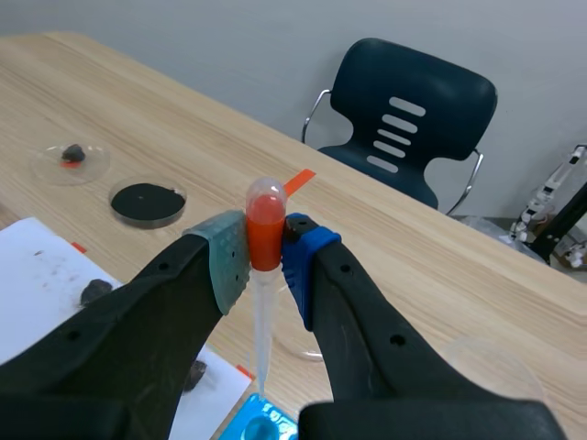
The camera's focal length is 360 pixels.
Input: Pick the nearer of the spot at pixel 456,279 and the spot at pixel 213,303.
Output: The spot at pixel 213,303.
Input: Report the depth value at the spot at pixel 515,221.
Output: Around 181.0 centimeters.
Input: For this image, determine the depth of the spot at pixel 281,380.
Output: Around 31.6 centimeters.
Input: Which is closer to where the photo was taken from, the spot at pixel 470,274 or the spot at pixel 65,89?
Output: The spot at pixel 470,274.
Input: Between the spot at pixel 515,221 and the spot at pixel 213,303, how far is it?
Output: Around 204.9 centimeters.
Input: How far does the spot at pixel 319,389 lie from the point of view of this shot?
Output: Around 31.8 centimeters.
